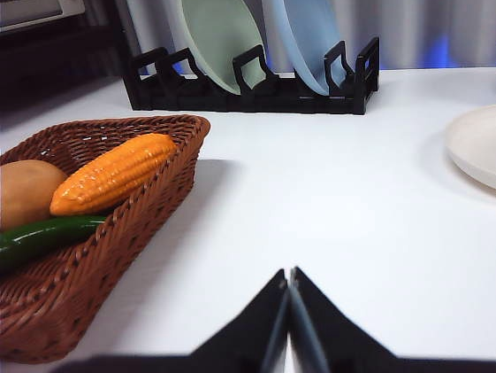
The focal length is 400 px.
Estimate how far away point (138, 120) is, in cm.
41.7
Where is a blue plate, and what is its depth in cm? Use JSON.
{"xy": [304, 30], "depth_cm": 56.4}
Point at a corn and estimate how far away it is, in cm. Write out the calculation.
Pixel: (114, 172)
Edge pixels: (52, 214), (172, 140)
Size in pixels = √((172 − 52)² + (214 − 140)²) = 141 px
Actual size ≈ 12.4 cm
Distance = focal length × actual size ÷ size in pixels = 400 × 12.4 ÷ 141 = 35.2 cm
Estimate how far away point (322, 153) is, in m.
0.45
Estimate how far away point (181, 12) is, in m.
0.53
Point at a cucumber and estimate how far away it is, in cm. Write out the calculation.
Pixel: (44, 237)
Edge pixels: (42, 221), (55, 251)
Size in pixels = √((55 − 42)² + (251 − 221)²) = 33 px
Actual size ≈ 2.5 cm
Distance = focal length × actual size ÷ size in pixels = 400 × 2.5 ÷ 33 = 30.3 cm
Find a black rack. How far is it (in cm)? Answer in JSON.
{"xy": [256, 103], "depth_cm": 59.2}
